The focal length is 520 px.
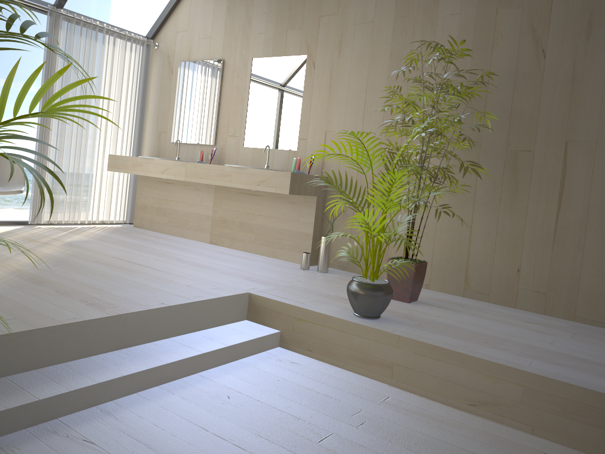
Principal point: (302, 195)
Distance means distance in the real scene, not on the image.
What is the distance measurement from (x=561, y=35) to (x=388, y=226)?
5.92 feet

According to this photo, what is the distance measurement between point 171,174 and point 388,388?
10.1 feet

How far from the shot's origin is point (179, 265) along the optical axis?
388 cm

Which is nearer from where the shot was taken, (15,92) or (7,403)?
(7,403)

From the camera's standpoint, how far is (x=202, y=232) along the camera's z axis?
17.1ft

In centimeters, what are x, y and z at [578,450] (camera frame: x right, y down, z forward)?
(114, 105, 216)

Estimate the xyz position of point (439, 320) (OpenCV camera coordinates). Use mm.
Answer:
(795, 724, 3028)

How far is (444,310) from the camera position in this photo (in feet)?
10.9

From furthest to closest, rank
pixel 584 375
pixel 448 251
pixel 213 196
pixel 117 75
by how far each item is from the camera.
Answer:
pixel 117 75, pixel 213 196, pixel 448 251, pixel 584 375

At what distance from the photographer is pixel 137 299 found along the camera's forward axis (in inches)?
110

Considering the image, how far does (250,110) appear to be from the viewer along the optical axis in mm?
5084

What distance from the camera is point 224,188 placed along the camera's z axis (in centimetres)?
505

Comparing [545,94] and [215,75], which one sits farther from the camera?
[215,75]

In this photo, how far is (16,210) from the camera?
46.4ft

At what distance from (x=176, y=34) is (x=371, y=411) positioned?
4691 mm

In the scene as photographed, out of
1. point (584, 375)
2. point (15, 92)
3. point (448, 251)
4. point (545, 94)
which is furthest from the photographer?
point (15, 92)

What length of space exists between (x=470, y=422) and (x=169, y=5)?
5.12 meters

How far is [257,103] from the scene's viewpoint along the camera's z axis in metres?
5.03

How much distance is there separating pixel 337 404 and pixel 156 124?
4.32 meters

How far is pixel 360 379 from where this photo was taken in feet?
8.82

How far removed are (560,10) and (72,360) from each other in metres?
3.58

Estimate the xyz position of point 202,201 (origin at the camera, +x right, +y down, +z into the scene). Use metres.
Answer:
(-1.00, 0.06, 5.22)

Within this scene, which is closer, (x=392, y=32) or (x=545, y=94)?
(x=545, y=94)
